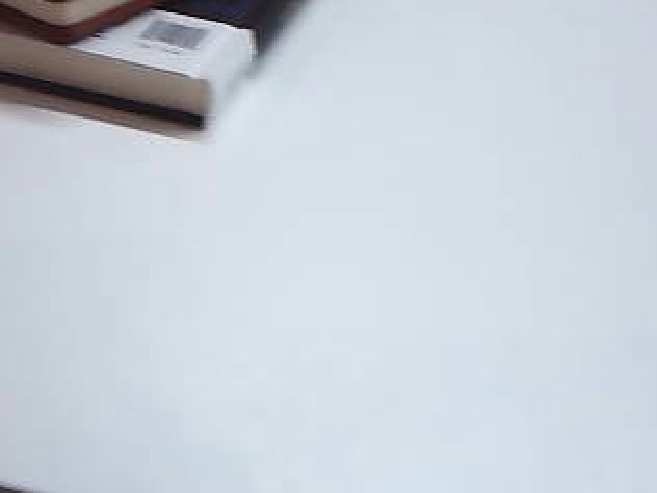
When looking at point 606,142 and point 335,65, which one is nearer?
point 606,142

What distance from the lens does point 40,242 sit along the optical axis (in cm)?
32.7

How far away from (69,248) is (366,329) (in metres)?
0.106

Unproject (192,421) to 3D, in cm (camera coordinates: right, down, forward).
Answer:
(-3.9, 5.0, 26.8)

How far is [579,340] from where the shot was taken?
1.030ft

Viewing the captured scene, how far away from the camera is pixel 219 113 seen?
40.6 cm

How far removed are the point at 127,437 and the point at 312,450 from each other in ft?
0.168

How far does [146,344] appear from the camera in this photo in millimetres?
291

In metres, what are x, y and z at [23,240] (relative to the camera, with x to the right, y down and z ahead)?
(-0.105, -0.002, 0.326)

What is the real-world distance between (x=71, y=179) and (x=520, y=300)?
0.173 meters

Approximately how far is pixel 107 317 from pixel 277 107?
6.10 inches

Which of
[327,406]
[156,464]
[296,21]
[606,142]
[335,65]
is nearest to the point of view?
[156,464]

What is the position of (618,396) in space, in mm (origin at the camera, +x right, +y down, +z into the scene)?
(90, 47, 295)

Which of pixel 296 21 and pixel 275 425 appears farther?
pixel 296 21

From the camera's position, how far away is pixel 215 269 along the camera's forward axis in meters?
0.324

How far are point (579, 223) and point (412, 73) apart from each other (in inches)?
5.17

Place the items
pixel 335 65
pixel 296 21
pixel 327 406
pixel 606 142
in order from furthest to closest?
pixel 296 21 > pixel 335 65 > pixel 606 142 > pixel 327 406

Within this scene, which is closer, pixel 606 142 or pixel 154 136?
pixel 154 136

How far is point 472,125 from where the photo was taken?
424mm

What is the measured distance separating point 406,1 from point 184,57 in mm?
180

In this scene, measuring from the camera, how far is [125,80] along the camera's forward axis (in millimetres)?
396

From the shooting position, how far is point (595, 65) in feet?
1.604

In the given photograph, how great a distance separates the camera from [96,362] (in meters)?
0.283
